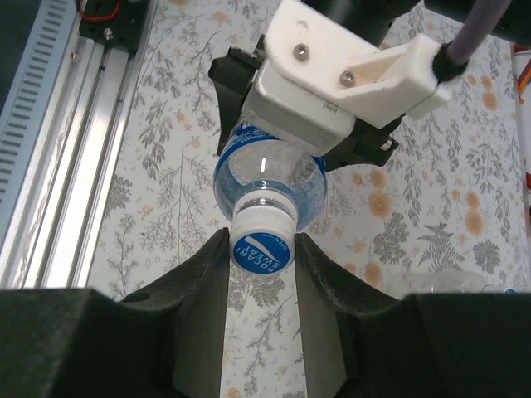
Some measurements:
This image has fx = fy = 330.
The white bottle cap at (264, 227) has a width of 1.1 in.
